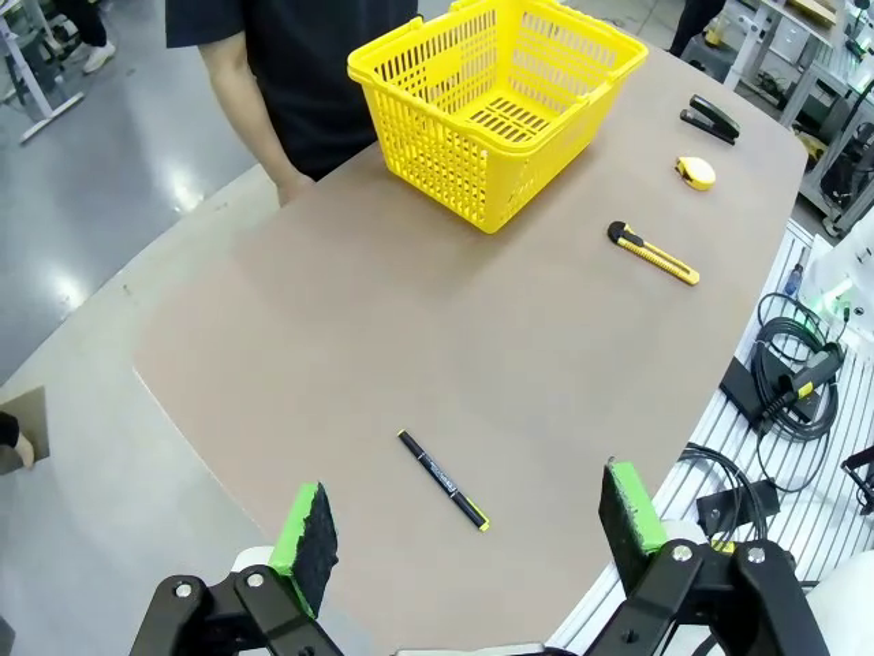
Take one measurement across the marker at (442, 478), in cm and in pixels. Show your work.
Actual size ≈ 13.4 cm
Edges: (399, 433), (488, 528)
Apparent size = √((488 - 399)² + (528 - 433)²) = 130 px
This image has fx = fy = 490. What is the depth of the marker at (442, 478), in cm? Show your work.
Distance = focal length · actual size / apparent size = 490 · 13.4 / 130 = 50.5 cm
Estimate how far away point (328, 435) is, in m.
0.510
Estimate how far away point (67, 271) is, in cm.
167.3
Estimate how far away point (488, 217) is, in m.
0.592
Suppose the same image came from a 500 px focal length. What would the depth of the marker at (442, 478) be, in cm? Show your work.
Distance = focal length · actual size / apparent size = 500 · 13.4 / 130 = 51.5 cm
